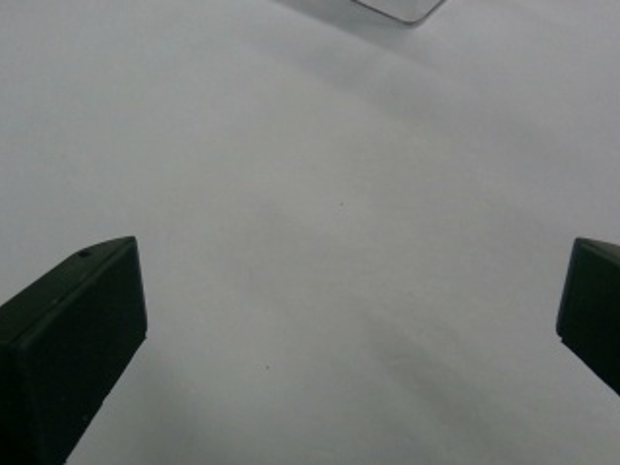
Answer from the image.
Could you tell me how far apart the surface at (374, 274) and the surface at (456, 309) really are? Use a full sentence.
A string stretched from the surface at (374, 274) to the surface at (456, 309) would measure 1.3 in.

How far is the surface at (506, 142) to the surface at (557, 171)? Use a full sentence.
The distance separating the surface at (506, 142) and the surface at (557, 171) is roughly 1.0 in.

From the surface at (607, 217), how far is the surface at (157, 371)? Use a full sentence.
Measured point to point, the surface at (607, 217) and the surface at (157, 371) are 7.5 in apart.

Give me the range from the camera to the surface at (157, 371). Use a full sentence.
From the viewpoint of this photo, the surface at (157, 371) is 6.6 in away.

Looking at this photo, is the surface at (456, 309) or the surface at (506, 142) farther from where the picture was taken? Use a full sentence.
Of the surface at (456, 309) and the surface at (506, 142), the one sitting further away is the surface at (506, 142).

How far back from the lens is the surface at (607, 217)? Use a full sentence.
The z-distance from the camera to the surface at (607, 217) is 6.7 in.

Checking: how far is the surface at (374, 274) from my camera right now? Use a full sentence.
The z-distance from the camera to the surface at (374, 274) is 6.8 in.

